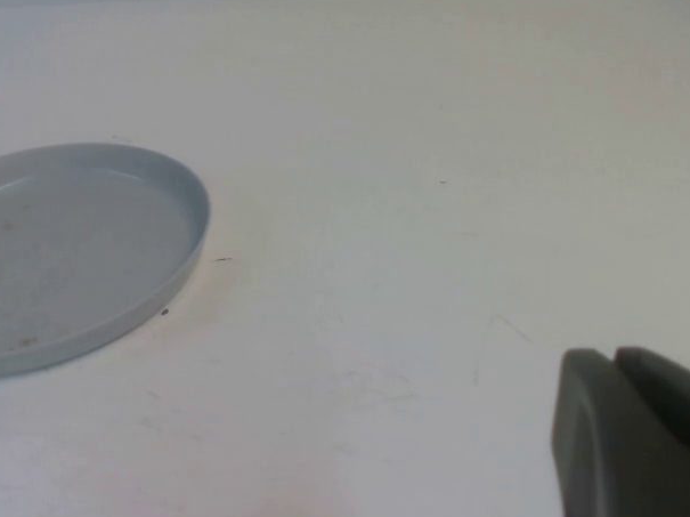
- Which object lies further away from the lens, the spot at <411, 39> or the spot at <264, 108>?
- The spot at <411, 39>.
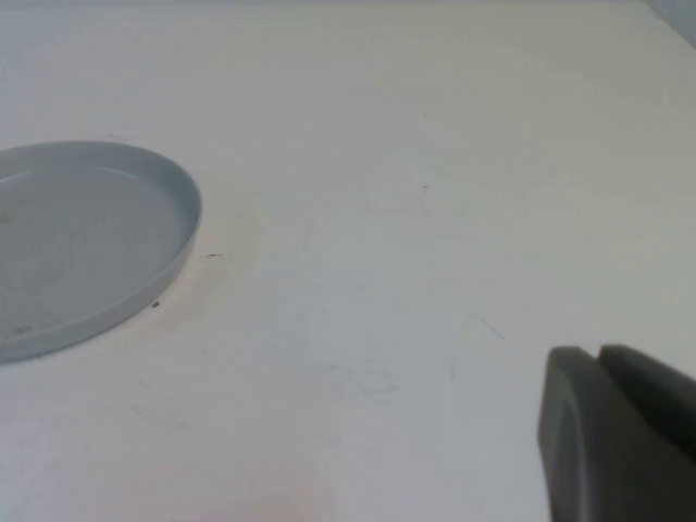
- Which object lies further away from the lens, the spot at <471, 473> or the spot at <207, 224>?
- The spot at <207, 224>.
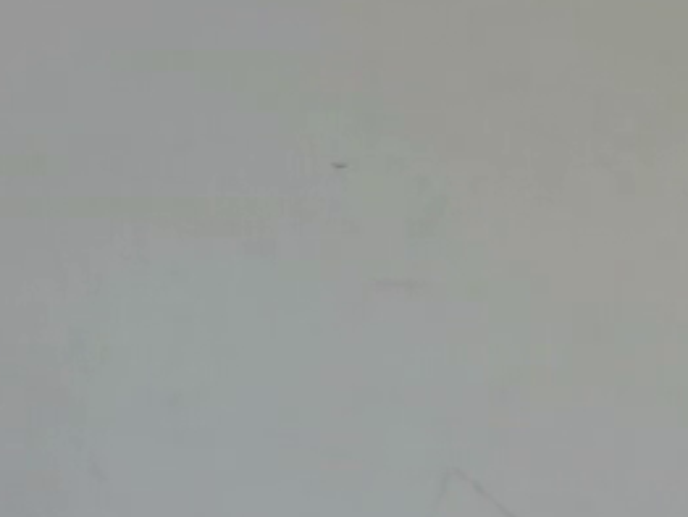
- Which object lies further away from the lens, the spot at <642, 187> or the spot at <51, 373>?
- The spot at <642, 187>.
